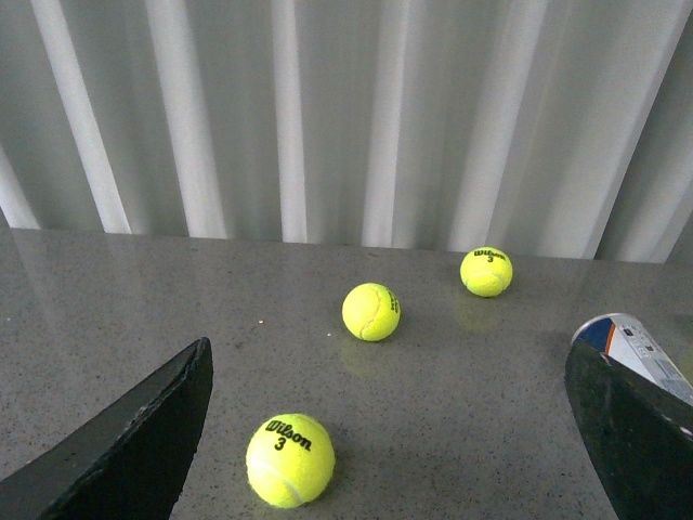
[INFO] lateral move to align with the ball at column 289, row 457: Left 1.9 inches.
[INFO] end effector lateral offset to the can: Right 9.9 inches.
[INFO] Up/down (gripper camera) from the tool axis to the ball at column 289, row 457: Down.
